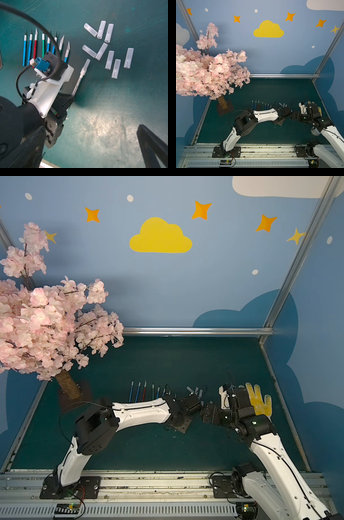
**Question:** Which ways, and how much each, should the gripper shift so its fingertips land on the cap at (85, 65) in centimeters? No need to be exact. Reply in plain English.
**Answer:** Head 1 centimetre to the left, 1 centimetre up and 17 centimetres forward.

